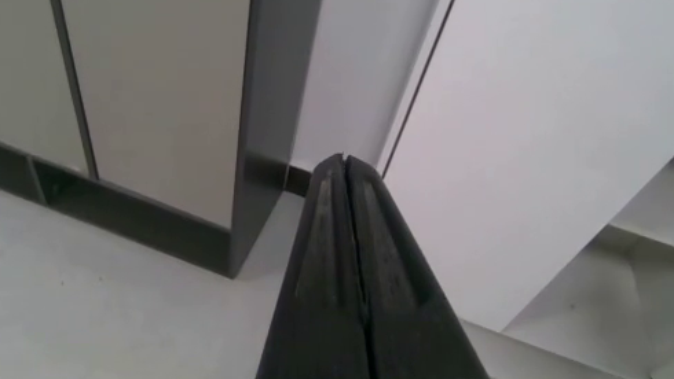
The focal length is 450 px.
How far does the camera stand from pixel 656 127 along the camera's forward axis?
17.96 inches

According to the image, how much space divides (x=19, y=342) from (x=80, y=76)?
44.1 cm

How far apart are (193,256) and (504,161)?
0.596 m

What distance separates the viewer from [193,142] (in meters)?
0.639

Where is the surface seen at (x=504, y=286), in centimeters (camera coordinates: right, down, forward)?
(23.8, 13.8, 65.5)

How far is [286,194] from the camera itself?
1.041 meters

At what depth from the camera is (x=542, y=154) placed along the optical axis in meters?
0.508

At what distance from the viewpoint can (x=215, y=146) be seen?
634mm

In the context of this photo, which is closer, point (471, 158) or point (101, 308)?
point (471, 158)

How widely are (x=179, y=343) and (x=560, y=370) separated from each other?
68.5 centimetres

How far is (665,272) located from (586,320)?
0.154 m

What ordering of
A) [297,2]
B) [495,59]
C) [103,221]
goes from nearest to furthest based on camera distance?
[495,59] → [297,2] → [103,221]

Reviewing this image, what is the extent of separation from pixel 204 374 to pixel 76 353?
0.686 ft

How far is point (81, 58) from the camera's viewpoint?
591mm

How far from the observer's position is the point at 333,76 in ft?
2.774

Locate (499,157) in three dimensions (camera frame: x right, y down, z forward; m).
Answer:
(0.185, -0.037, 0.524)

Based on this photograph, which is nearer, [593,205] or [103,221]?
[593,205]

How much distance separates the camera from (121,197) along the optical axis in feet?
2.934

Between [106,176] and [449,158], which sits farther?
[106,176]

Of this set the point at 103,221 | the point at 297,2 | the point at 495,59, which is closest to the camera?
the point at 495,59

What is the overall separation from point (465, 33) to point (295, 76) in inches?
15.07

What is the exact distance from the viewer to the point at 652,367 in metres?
0.725

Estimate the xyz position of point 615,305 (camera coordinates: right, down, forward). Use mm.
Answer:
(482, 202, 804)
